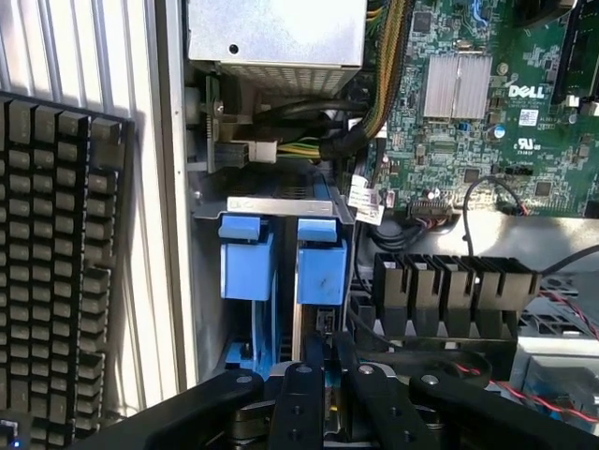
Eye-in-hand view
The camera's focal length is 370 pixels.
In camera coordinates, the green board at (512, 117) has a depth of 27.5cm.
The distance from the camera to the surface at (561, 335) is 24.0cm.
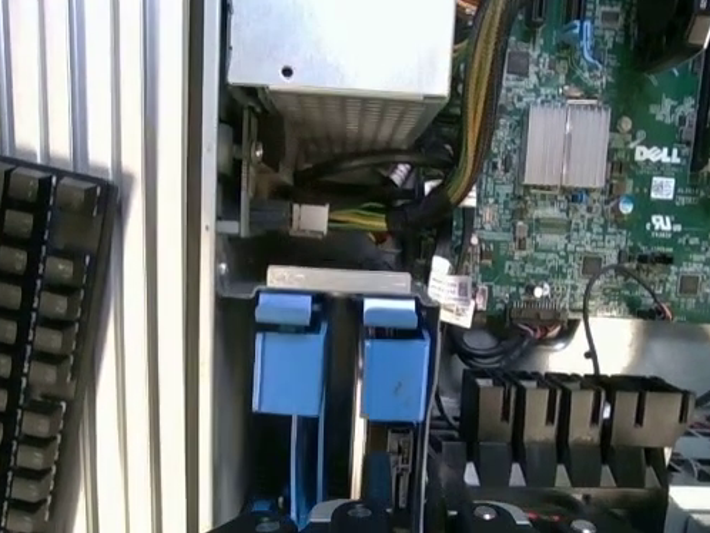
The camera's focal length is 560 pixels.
In camera coordinates, the disk at (395, 372) has a depth of 17.7cm.
The distance from the camera to the surface at (203, 309) is 16.1cm.
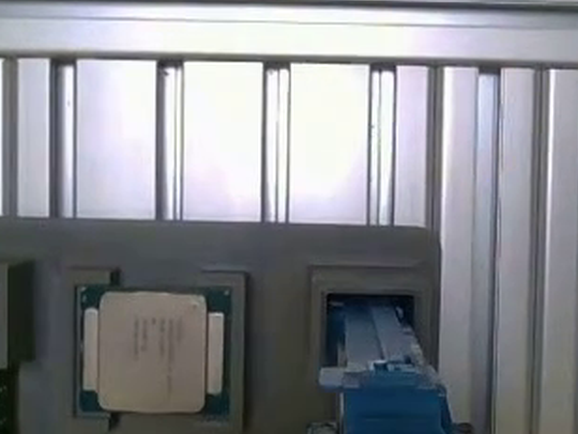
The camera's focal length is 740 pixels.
In camera coordinates, the surface at (19, 294) has a depth of 26.0cm.
The distance from the camera to the surface at (158, 275) is 27.0cm.
